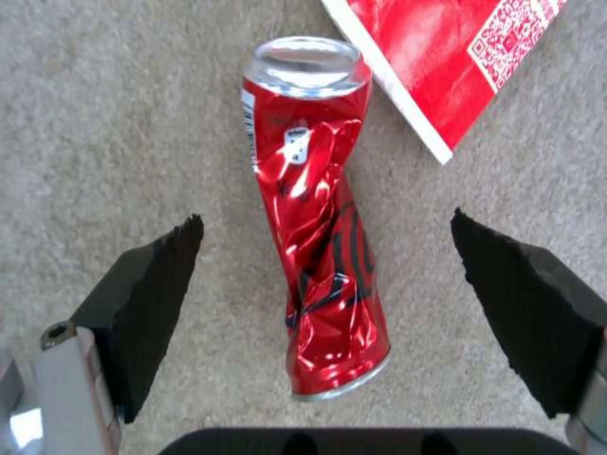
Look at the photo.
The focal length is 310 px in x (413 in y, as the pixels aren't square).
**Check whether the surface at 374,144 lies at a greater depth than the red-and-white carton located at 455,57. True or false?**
true

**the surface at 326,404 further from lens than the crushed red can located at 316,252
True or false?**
true

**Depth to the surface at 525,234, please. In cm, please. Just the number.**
18

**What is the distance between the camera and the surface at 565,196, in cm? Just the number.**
18

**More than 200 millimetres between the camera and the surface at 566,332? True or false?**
false

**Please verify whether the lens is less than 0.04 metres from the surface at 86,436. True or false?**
false

